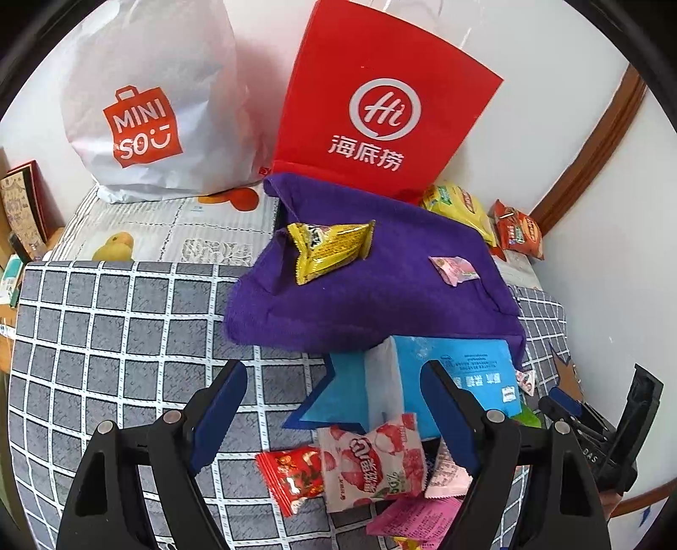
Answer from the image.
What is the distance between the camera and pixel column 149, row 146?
0.192 meters.
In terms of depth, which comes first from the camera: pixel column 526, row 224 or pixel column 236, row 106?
The closer one is pixel column 236, row 106.
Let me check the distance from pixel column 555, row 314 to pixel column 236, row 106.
Best guess: 0.695 meters.
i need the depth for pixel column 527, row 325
About 0.359 meters from the camera.
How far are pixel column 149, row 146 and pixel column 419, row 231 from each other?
It comes to 0.377 meters.
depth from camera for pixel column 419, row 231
Somewhere near 0.370 meters.
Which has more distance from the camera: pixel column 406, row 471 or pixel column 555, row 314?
Pixel column 555, row 314 lies farther out.
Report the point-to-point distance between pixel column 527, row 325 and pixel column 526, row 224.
approx 0.296 meters
